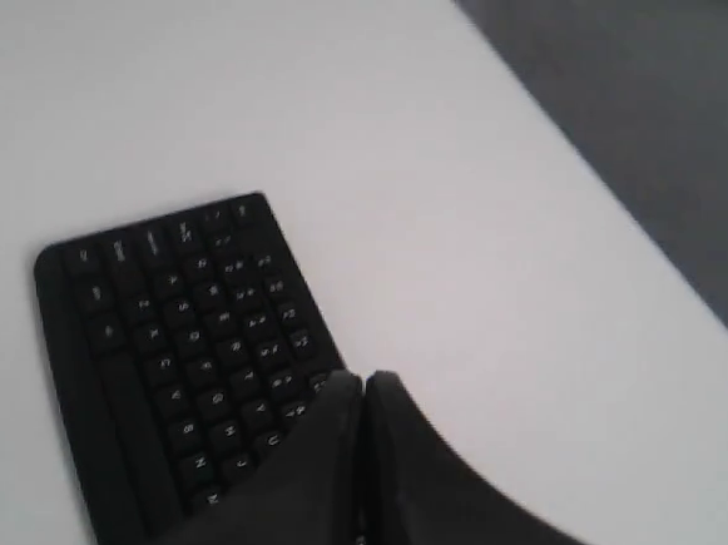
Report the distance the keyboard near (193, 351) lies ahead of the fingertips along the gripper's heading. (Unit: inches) 8
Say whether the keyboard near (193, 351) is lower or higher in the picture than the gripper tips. higher
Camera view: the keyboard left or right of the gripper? left
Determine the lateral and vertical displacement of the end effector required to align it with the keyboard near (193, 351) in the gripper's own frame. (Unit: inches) left by 3, down by 3
